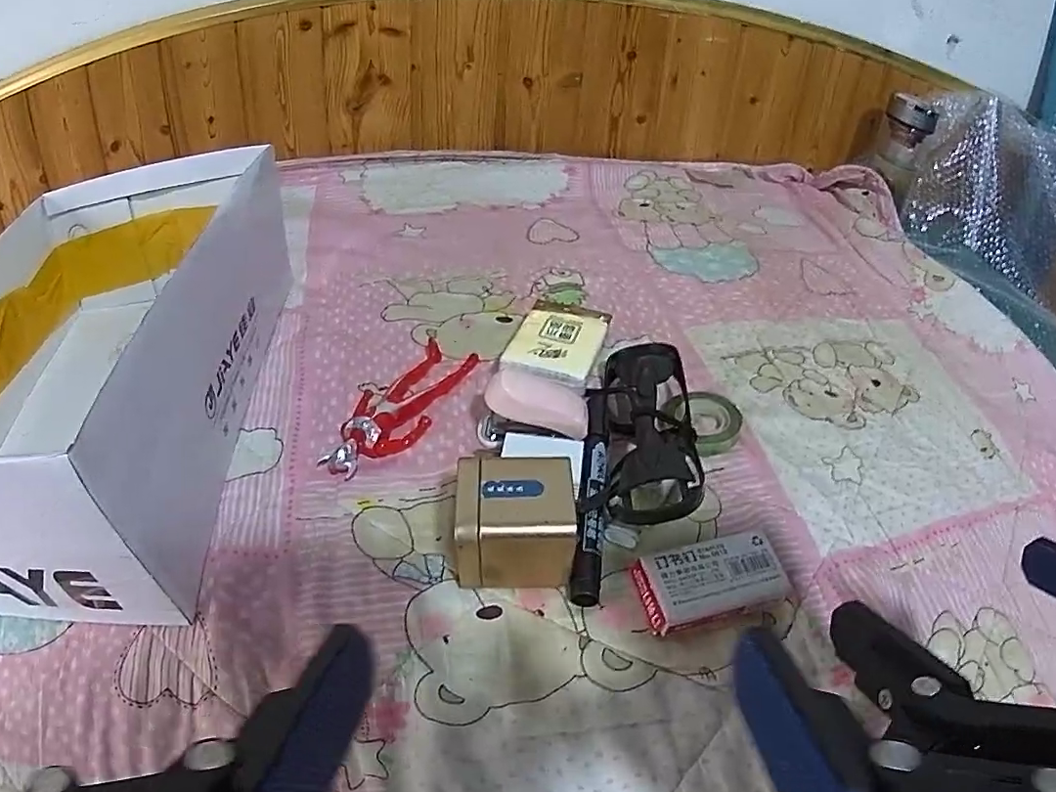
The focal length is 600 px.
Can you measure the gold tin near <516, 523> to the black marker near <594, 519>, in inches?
2.2
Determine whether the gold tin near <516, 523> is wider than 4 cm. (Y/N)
Y.
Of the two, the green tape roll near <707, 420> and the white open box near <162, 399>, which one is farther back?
green tape roll
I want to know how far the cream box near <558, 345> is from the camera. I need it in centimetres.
36.9
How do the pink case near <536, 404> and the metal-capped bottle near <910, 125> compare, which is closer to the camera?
pink case
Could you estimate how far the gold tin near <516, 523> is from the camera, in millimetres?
246
